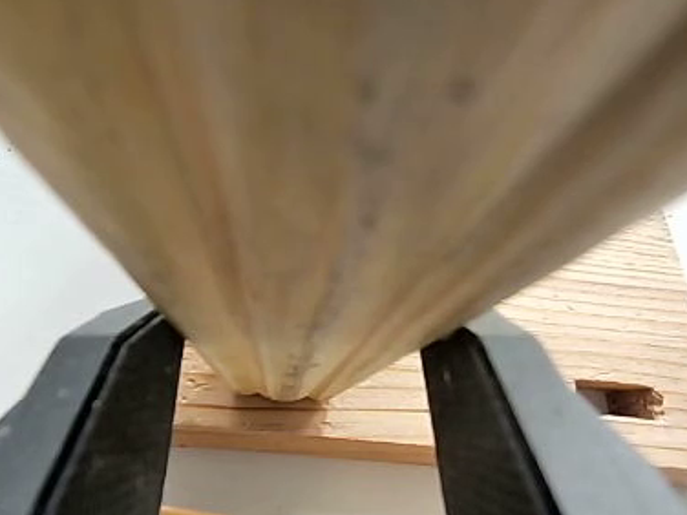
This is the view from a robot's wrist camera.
Operator: Pixel x=645, y=417 — depth, in metres? Reply in plain English.
Robot: It's about 0.147m away.
Operator: distance camera pixel x=95, y=77
Report lengths in metres. Reply in plain English.
Robot: That's 0.040m.
Operator: Next: pixel x=623, y=86 or pixel x=410, y=324, which is closer to the camera? Reply in plain English.
Robot: Looks like pixel x=623, y=86.
Operator: What's the straight distance from pixel x=114, y=349 over to pixel x=466, y=304, in metres? Reply in plain English.
Robot: Just about 0.046m.
Operator: Please report the distance between the lens and pixel x=490, y=369. Report lengths in metres. Reply in plain English.
Robot: Roughly 0.069m.
Operator: What's the length of the vector from pixel x=490, y=369 to pixel x=95, y=77, in metres? Reply in plain English.
Robot: Roughly 0.054m in a straight line.
